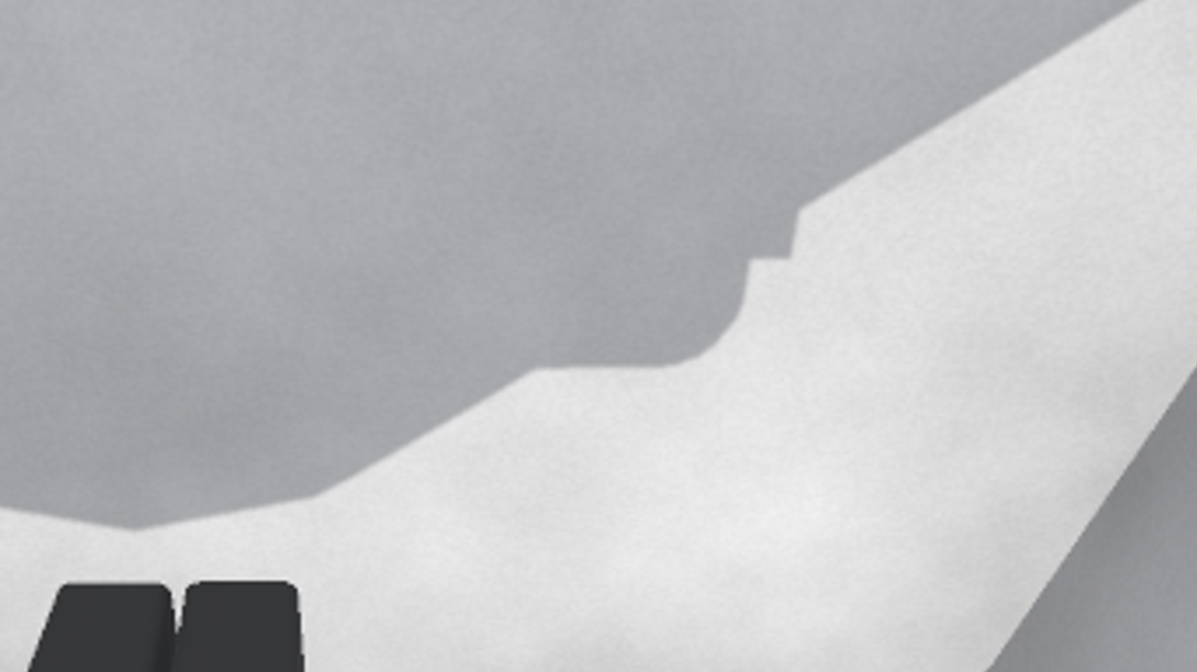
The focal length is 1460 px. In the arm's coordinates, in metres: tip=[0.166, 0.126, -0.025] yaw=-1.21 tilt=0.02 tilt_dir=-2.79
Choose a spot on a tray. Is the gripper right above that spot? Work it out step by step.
Tray: at (432, 166)
Where the gripper would land: (262, 156)
Error right in the image ≈ 0.019 m
Error up in the image ≈ -0.001 m
Image right, in the arm's axes = (cos(yaw), sin(yaw)) = (cos(-1.21), sin(-1.21)) = (0.353, -0.936)
Image up, in the arm's axes = (-sin(yaw), cos(yaw)) = (0.936, 0.353)
Move = error right × image right + error up × image up = 0.019 × (0.353, -0.936) + (-0.001) × (0.936, 0.353) = (0.006, -0.018) m
New position = tip + move = (0.166, 0.126) + (0.006, -0.018) = (0.172, 0.108) m
Distance to move = √(0.006² + (-0.018)²) = 0.019 m
Lined up (within 0.02 m)? 0.019 < 0.02, so yes
